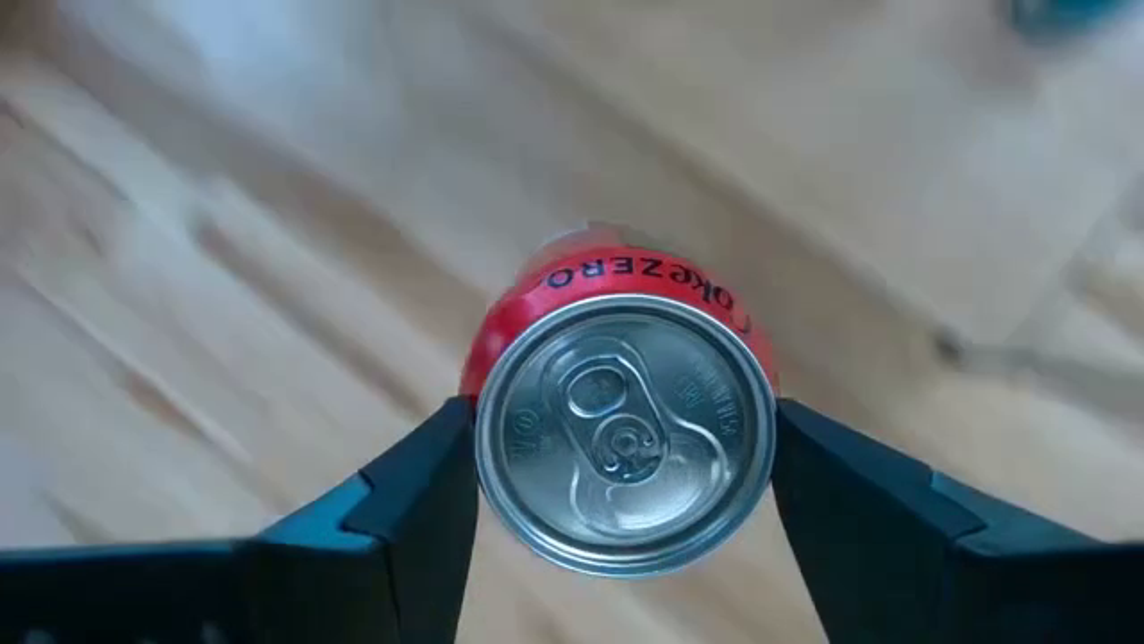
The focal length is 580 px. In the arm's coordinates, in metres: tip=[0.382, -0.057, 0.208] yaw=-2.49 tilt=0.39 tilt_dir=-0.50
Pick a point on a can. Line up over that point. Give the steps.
Can: at (617, 378)
Spot straight below the gripper: (637, 422)
Gap right in the picture ≈ -0.003 m
Gap up in the picture ≈ 0.009 m
Picture right, in the arm's axes = (cos(yaw), sin(yaw)) = (cos(-2.49), sin(-2.49)) = (-0.795, -0.606)
Picture up, in the arm's axes = (-sin(yaw), cos(yaw)) = (0.606, -0.795)
Move = gap right · picture right + gap up · picture up = -0.003 · (-0.795, -0.606) + 0.009 · (0.606, -0.795) = (0.008, -0.005) m
Target = tip + move = (0.382, -0.057) + (0.008, -0.005) = (0.390, -0.062) m
Distance to move = √(0.008² + (-0.005)²) = 0.009 m
Lined up before moving (within 0.02 m)? 0.009 < 0.02, so yes
